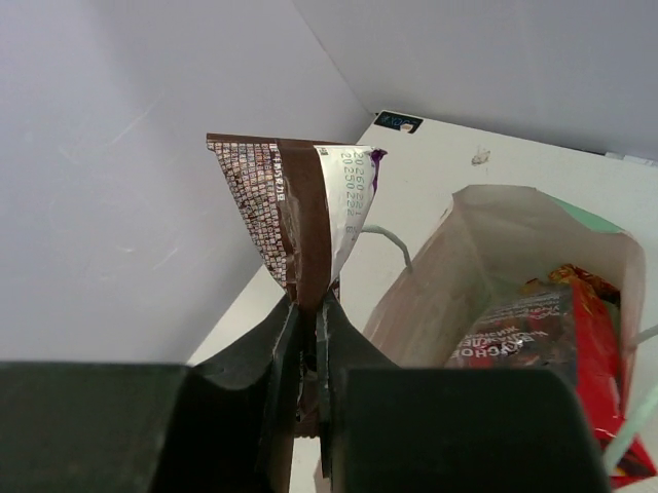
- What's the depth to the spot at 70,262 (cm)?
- It's roughly 62.8 centimeters from the lens.
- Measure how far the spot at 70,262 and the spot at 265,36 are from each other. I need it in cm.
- approx 48.6 centimeters
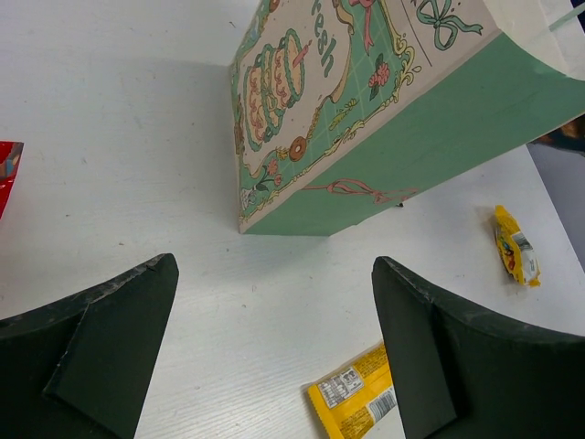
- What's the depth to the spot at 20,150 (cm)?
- It's roughly 25.2 centimeters from the lens.
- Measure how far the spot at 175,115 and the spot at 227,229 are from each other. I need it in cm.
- approx 13.0 centimeters
